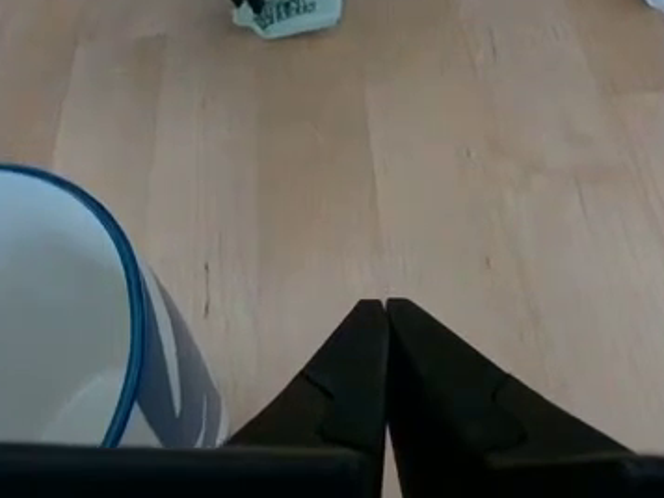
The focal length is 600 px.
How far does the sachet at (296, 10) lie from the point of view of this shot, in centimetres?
28.2 centimetres
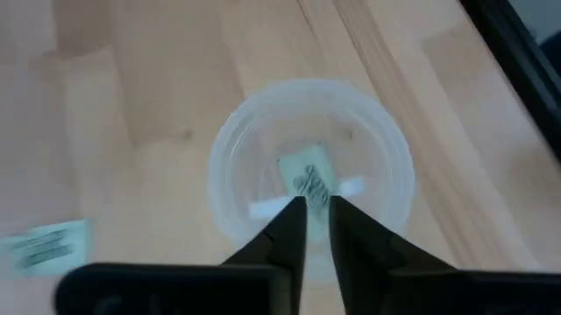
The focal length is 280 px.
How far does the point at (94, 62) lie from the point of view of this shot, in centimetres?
22.5 centimetres
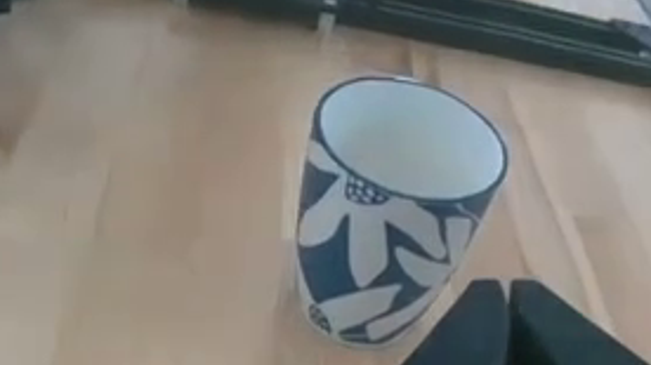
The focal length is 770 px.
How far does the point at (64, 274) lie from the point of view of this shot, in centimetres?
37.2 centimetres
